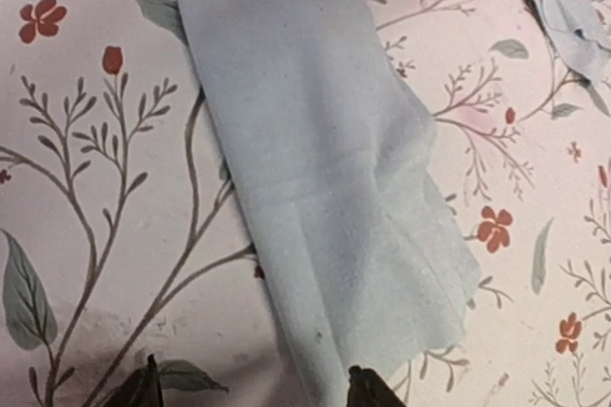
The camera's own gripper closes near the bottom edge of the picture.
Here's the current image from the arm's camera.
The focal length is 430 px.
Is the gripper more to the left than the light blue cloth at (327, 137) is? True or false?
True.
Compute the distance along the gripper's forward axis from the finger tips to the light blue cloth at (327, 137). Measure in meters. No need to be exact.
About 0.06 m.
